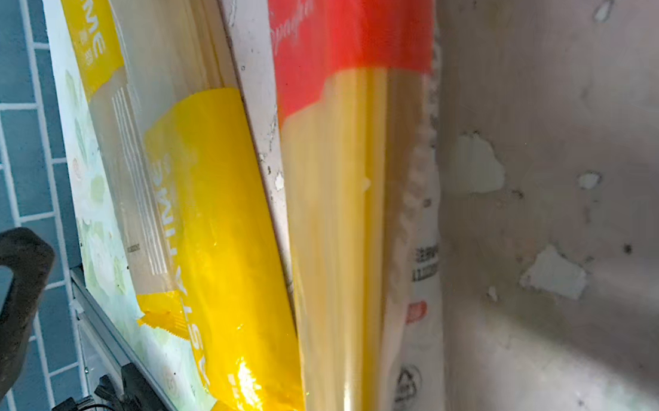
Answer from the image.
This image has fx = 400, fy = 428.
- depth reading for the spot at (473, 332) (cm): 12.5
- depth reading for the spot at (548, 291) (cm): 10.6
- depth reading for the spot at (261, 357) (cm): 18.5
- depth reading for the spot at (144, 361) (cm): 39.0
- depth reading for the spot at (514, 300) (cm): 11.4
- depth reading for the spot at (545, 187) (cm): 10.2
